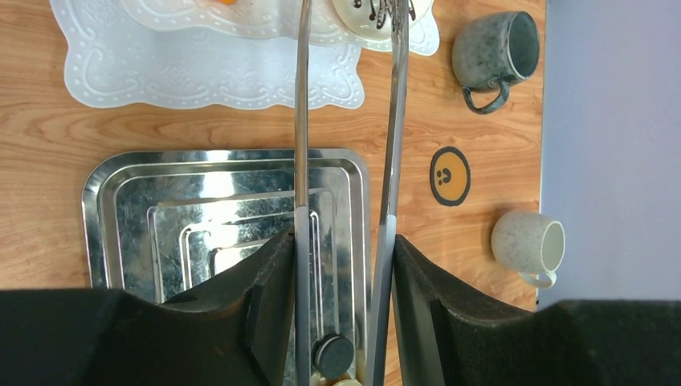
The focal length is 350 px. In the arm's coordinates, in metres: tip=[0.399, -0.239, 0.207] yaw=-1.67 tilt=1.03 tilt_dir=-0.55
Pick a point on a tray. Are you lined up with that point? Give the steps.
Tray: pixel (185, 209)
Spot straight below the gripper: (219, 215)
Gap right in the picture ≈ -0.028 m
Gap up in the picture ≈ 0.005 m
Picture right, in the arm's axes = (cos(yaw), sin(yaw)) = (cos(-1.67), sin(-1.67)) = (-0.099, -0.995)
Picture up, in the arm's axes = (-sin(yaw), cos(yaw)) = (0.995, -0.099)
Move = gap right × picture right + gap up × picture up = -0.028 × (-0.099, -0.995) + 0.005 × (0.995, -0.099) = (0.008, 0.027) m
Goal = tip + move = (0.399, -0.239) + (0.008, 0.027) = (0.407, -0.212) m
Length of the move = √(0.008² + 0.027²) = 0.028 m
Lined up (within 0.02 m)? 0.028 ≥ 0.02, so no
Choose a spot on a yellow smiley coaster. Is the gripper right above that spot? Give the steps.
Yellow smiley coaster: pixel (450, 169)
Spot straight below the gripper: (219, 215)
Gap right in the picture ≈ 0.314 m
Gap up in the picture ≈ 0.061 m
Picture right, in the arm's axes = (cos(yaw), sin(yaw)) = (cos(-1.67), sin(-1.67)) = (-0.099, -0.995)
Picture up, in the arm's axes = (-sin(yaw), cos(yaw)) = (0.995, -0.099)
Move = gap right × picture right + gap up × picture up = 0.314 × (-0.099, -0.995) + 0.061 × (0.995, -0.099) = (0.030, -0.318) m
Goal = tip + move = (0.399, -0.239) + (0.030, -0.318) = (0.429, -0.557) m
Length of the move = √(0.030² + (-0.318)²) = 0.319 m
Lined up (within 0.02 m)? 0.319 ≥ 0.02, so no
